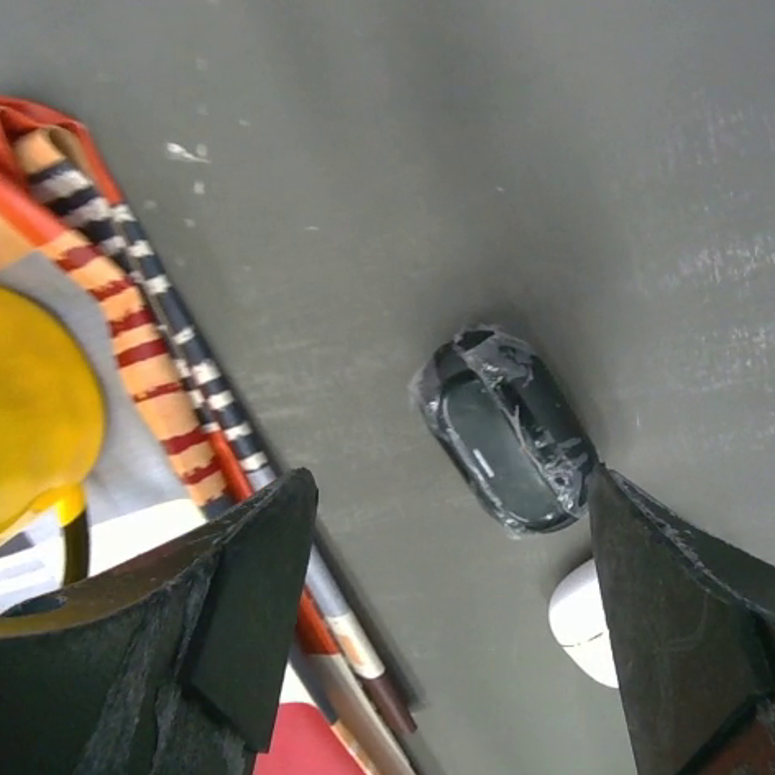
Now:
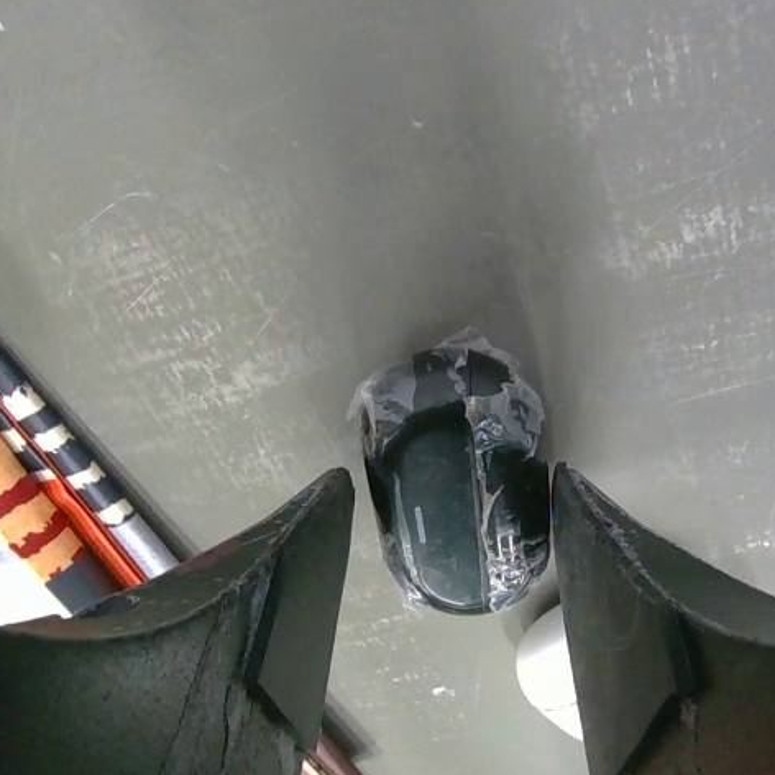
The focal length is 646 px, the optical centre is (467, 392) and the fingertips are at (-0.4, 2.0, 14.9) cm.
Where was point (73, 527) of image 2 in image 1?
[223, 470]
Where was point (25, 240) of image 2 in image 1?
[229, 257]
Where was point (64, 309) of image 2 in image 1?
[246, 307]
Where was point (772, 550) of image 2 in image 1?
[759, 528]
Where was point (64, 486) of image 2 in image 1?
[223, 437]
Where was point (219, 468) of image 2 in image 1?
[334, 433]
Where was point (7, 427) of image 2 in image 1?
[193, 388]
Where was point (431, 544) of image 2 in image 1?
[498, 475]
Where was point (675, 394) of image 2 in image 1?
[677, 390]
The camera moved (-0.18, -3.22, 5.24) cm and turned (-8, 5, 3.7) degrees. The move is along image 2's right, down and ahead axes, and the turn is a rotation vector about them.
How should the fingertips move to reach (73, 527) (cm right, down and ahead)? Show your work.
Match in image 1: (223, 470)
Lens distortion: small
Without the rotation = (223, 470) rotated by (8, -5, -3.7) degrees = (162, 399)
Disparity in y = 399 − 527 = -128 px
Pixels from centre = 399 − 392 = 7 px
Depth = (focal length × move down − pixels from centre × move ahead) / disparity = (646 × (-3.22) − 7 × 5.24) / (-128) = (-2080.12 − 36.68) / (-128) = -2116.8 / (-128) = 16.5 cm
Right of the camera ≈ -10.2 cm
Down from the camera ≈ 3.5 cm
Offset = (right, down, depth) − fingertips = (-10.2, 3.5, 16.5) − (-0.4, 2.0, 14.9) = (-9.8, 1.5, 1.6) cm
If I closed now, would that point be between the fingertips? no
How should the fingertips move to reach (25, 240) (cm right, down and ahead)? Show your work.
Match in image 1: (229, 257)
Lens distortion: small
Without the rotation = (229, 257) rotated by (8, -5, -3.7) degrees = (140, 171)
Disparity in x = 140 − 25 = 115 px
Pixels from centre = 140 − 467 = -327 px
Depth = (focal length × move right − pixels from centre × move ahead) / disparity = (646 × (-0.18) − (-327) × 5.24) / 115 = (-116.28 − (-1713.48)) / 115 = 1597.2 / 115 = 13.9 cm
Right of the camera ≈ -9.7 cm
Down from the camera ≈ -3.3 cm
Offset = (right, down, depth) − fingertips = (-9.7, -3.3, 13.9) − (-0.4, 2.0, 14.9) = (-9.3, -5.3, -1.0) cm
If I closed now, would that point be between the fingertips? no
